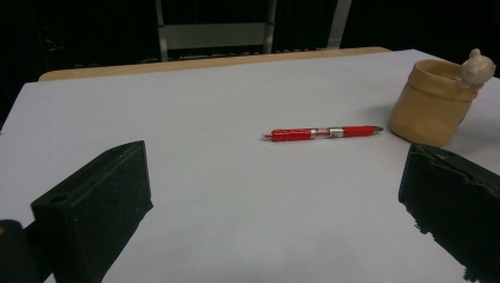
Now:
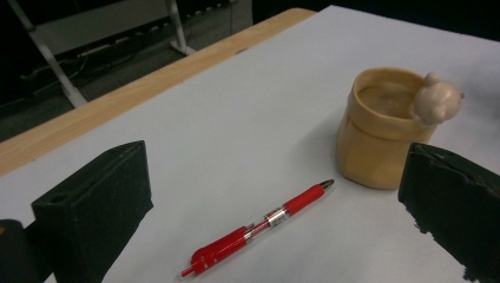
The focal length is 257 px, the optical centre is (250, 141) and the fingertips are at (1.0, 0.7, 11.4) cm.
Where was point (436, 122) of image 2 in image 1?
[474, 81]
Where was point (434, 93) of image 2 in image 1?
[475, 62]
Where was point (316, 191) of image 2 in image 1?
[368, 129]
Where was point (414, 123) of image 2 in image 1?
[456, 83]
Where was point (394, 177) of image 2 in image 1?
[432, 131]
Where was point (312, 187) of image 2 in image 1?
[365, 126]
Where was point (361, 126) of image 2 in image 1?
[414, 84]
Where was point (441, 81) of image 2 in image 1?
[481, 55]
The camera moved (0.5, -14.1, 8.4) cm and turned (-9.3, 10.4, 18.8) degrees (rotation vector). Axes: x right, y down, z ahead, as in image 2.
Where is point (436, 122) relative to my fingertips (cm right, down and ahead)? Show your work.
Same point in image 1: (474, 81)
Lens distortion: small
Without the rotation = (474, 81) rotated by (9.3, -10.4, -18.8) degrees = (381, -14)
Disparity in y = -14 - 122 = -136 px
Pixels from centre = -14 - 141 = -155 px
Depth = (focal length · move down - pixels from centre · move ahead) / disparity = (257 · (-14.1) - (-155) · 8.4) / (-136) = (-3623.7 - (-1302)) / (-136) = -2321.7 / (-136) = 17.1 cm
Right of the camera ≈ 12.6 cm
Down from the camera ≈ -1.3 cm
Offset = (right, down, depth) - fingertips = (12.6, -1.3, 17.1) - (1.0, 0.7, 11.4) = (11.6, -2.0, 5.7) cm
Between the fingers? no
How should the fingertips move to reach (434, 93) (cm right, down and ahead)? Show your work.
Same point in image 1: (475, 62)
Lens distortion: small
Without the rotation = (475, 62) rotated by (9.3, -10.4, -18.8) degrees = (378, -33)
Disparity in y = -33 - 93 = -126 px
Pixels from centre = -33 - 141 = -174 px
Depth = (focal length · move down - pixels from centre · move ahead) / disparity = (257 · (-14.1) - (-174) · 8.4) / (-126) = (-3623.7 - (-1461.6)) / (-126) = -2162.1 / (-126) = 17.2 cm
Right of the camera ≈ 12.5 cm
Down from the camera ≈ -3.2 cm
Offset = (right, down, depth) - fingertips = (12.5, -3.2, 17.2) - (1.0, 0.7, 11.4) = (11.5, -3.9, 5.8) cm
Between the fingers? no
